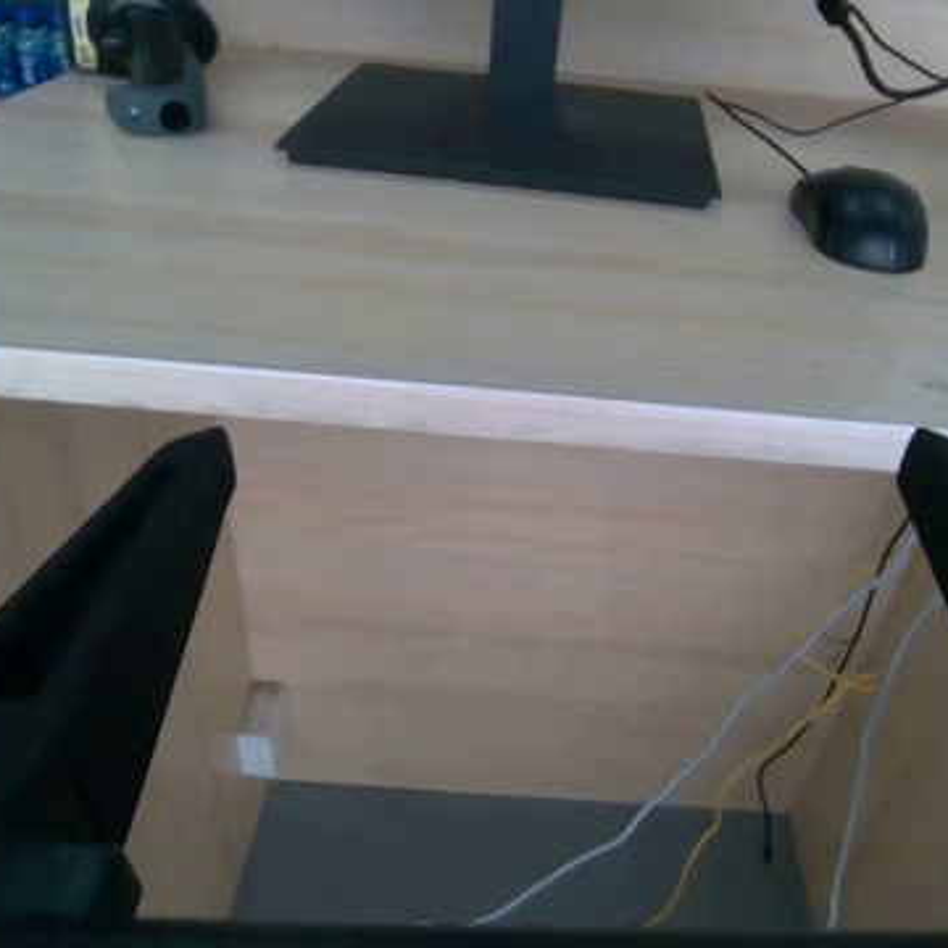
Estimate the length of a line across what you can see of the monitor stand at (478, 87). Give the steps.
True size ≈ 21.3 cm
Opposite edges: (351, 74), (702, 112)
Apparent size = √((702 - 351)² + (112 - 74)²) = 353 px
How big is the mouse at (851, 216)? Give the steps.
True size ≈ 6.1 cm
Opposite edges: (792, 207), (927, 229)
Apparent size = √((927 - 792)² + (229 - 207)²) = 137 px
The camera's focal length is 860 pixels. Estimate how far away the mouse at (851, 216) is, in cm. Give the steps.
Depth = focal length × true size / apparent size = 860 × 6.1 / 137 = 38.3 cm
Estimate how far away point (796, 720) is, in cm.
101.4
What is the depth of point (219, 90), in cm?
50.9
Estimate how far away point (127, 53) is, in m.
0.485
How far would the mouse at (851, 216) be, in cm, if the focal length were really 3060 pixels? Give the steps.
Depth = focal length × true size / apparent size = 3060 × 6.1 / 137 = 136.2 cm
